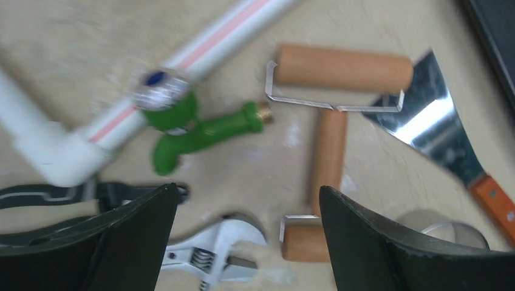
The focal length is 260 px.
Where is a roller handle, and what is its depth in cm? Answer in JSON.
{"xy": [305, 245], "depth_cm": 22.0}
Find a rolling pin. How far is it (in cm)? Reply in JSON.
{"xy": [315, 66], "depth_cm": 19.5}
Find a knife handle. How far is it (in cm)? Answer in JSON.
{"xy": [487, 191], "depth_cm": 23.9}
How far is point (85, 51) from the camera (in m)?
0.208
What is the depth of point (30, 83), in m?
0.209
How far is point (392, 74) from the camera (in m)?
0.198
